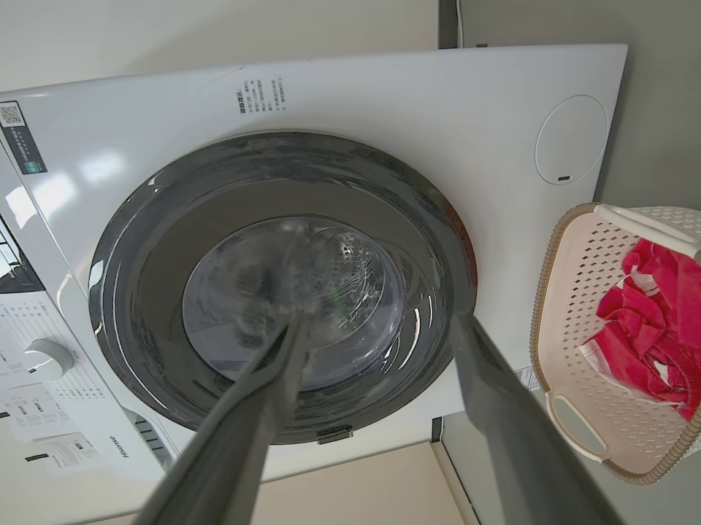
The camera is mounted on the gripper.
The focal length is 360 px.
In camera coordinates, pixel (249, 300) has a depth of 0.543 meters.
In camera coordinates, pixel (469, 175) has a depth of 0.463 meters.
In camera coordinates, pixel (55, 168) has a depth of 0.411 meters.
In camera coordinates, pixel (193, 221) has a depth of 0.424 meters.
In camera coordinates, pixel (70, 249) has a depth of 0.452 meters.
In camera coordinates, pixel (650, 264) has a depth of 0.429 meters.
